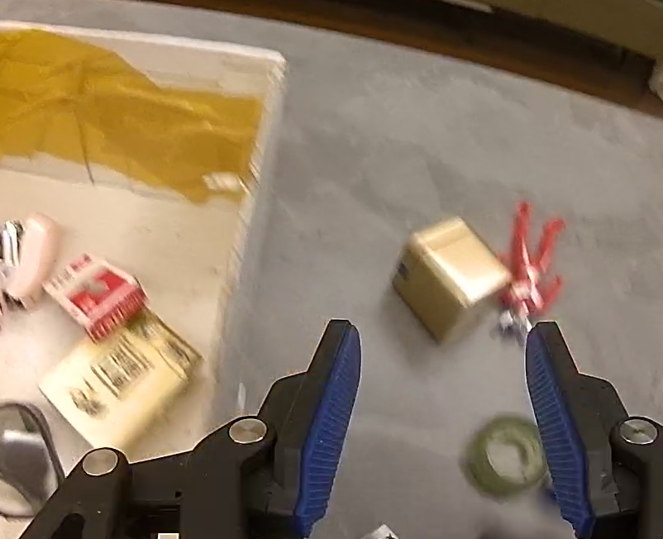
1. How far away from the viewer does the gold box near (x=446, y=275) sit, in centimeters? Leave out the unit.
28
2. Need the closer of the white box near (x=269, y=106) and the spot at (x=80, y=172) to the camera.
white box near (x=269, y=106)
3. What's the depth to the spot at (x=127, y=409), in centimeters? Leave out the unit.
22
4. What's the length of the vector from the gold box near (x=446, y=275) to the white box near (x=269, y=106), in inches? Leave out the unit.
5
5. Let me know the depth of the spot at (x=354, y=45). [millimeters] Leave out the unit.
492
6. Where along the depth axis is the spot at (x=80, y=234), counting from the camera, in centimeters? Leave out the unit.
30
